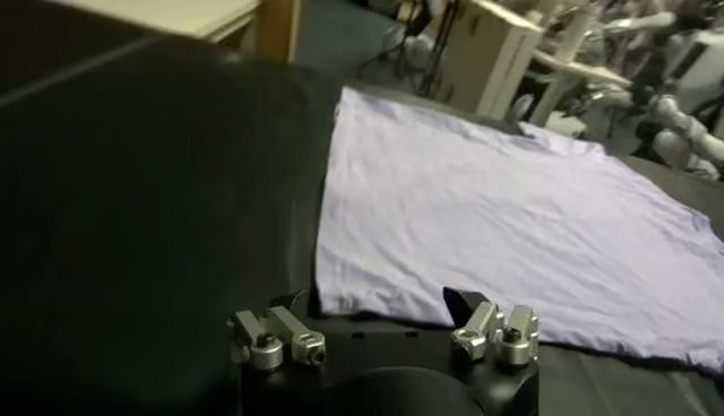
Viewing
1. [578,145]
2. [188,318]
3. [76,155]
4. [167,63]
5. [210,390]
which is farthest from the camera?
[578,145]

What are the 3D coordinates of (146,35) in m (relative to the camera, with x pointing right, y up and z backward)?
(-0.355, 0.285, -0.605)

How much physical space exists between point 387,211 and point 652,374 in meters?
0.250

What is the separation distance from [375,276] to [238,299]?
104mm

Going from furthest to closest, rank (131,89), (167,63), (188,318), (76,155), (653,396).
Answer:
(167,63) > (131,89) > (76,155) > (653,396) > (188,318)

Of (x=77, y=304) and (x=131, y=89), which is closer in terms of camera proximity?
(x=77, y=304)

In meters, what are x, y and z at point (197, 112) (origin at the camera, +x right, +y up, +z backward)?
(-0.199, 0.117, -0.446)

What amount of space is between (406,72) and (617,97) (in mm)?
1909

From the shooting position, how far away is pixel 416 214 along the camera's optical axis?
0.377 m

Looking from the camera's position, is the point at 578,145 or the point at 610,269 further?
the point at 578,145

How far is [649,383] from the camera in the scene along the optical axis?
0.278 m

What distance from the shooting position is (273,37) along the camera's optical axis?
1108 millimetres

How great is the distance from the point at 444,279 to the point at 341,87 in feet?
1.343

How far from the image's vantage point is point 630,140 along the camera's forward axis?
3569 mm

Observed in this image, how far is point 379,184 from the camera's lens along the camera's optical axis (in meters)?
0.404

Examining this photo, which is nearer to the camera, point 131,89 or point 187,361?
point 187,361

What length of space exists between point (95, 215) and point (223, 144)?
15.4 centimetres

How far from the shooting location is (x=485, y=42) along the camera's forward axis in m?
1.389

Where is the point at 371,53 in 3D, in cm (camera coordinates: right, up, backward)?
(10.1, 171.7, -409.5)

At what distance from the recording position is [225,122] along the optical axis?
0.442 metres

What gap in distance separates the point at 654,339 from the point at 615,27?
9.060ft

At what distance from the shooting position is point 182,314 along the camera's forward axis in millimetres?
231

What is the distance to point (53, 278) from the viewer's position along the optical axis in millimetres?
230
